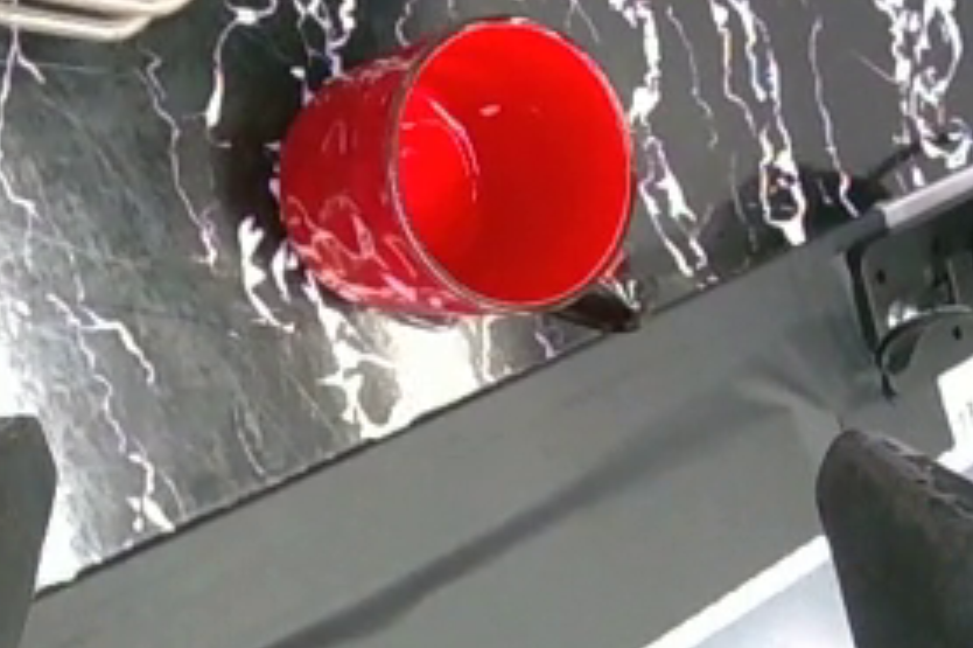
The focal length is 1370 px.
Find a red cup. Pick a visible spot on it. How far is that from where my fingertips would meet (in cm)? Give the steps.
Where the fingertips would meet: pixel (435, 446), depth ≈ 14.9 cm
Red cup: pixel (460, 176), depth ≈ 48.2 cm
Forward = object depth - fingertip depth = 48.2 - 14.9 = 33.3 cm
Right of the fingertips ≈ 0.4 cm
Down from the fingertips ≈ -5.2 cm
Distance = √(forward² + right² + down²) = √(33.3² + 0.4² + (-5.2)²) = 33.7 cm
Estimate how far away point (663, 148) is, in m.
0.545
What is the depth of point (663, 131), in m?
0.545
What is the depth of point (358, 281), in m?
0.435
